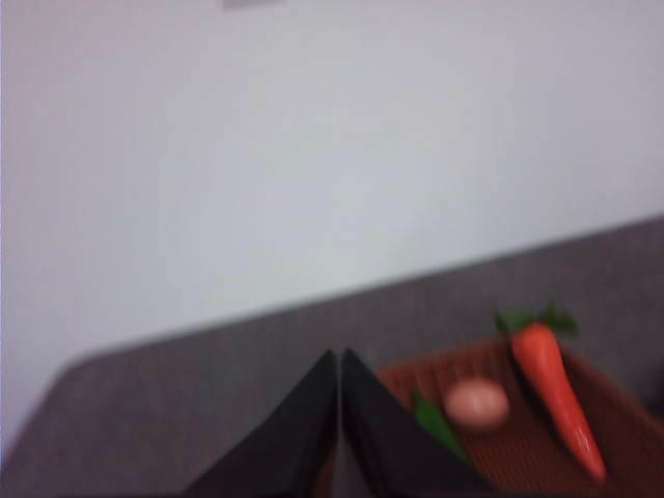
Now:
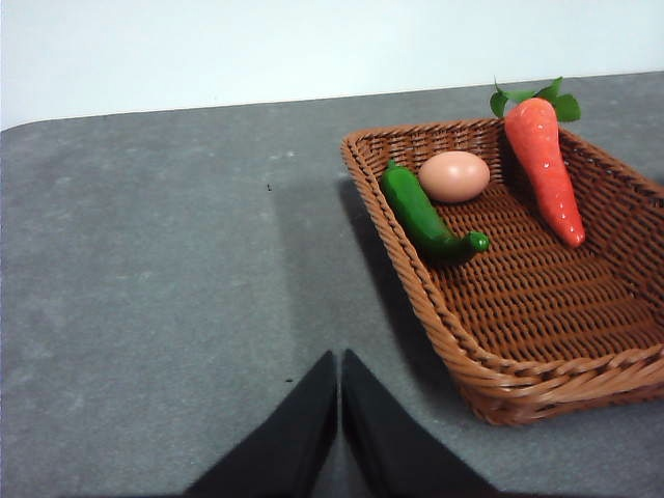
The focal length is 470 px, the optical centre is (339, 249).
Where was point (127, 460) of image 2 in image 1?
out of view
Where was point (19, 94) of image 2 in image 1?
[77, 334]
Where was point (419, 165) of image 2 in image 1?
[443, 391]
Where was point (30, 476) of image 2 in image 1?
out of view
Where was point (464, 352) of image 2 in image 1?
out of view
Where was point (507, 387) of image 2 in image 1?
out of view
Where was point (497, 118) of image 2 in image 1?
[506, 341]
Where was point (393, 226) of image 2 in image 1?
out of view
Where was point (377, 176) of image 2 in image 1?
hidden
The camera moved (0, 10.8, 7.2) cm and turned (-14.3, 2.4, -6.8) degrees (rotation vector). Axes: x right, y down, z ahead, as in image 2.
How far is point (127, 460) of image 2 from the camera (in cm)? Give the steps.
Match in image 1: out of view, so can't triangulate
Depth by eye ≈ 23.0 cm
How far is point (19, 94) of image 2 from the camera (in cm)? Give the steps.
Match in image 1: (77, 334)
Lens distortion: small
Without the rotation = (77, 334) rotated by (14.3, -2.4, 6.8) degrees = (51, 183)
Parallax in y = 183 − 94 = 89 px
Pixels from centre = 183 − 249 = -66 px
Depth = (focal length × move down − pixels from centre × move ahead) / parallax = (470 × 10.8 − (-66) × 7.2) / 89 = (5076 − (-475.2)) / 89 = 5551.2 / 89 = 62.4 cm
